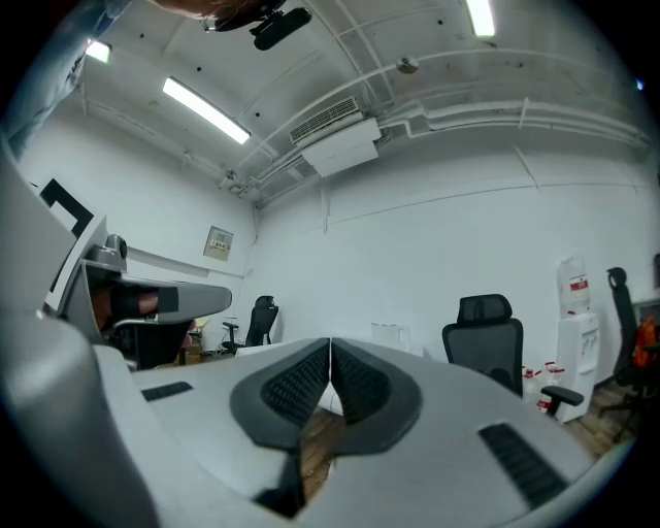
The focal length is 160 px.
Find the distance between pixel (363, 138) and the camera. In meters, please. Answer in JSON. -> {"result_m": 1.46}
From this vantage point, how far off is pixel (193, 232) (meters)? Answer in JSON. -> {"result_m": 1.96}
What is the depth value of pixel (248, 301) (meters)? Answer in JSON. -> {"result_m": 2.52}
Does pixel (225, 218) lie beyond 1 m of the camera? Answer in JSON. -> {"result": true}
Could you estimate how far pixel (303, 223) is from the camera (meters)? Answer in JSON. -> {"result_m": 2.29}
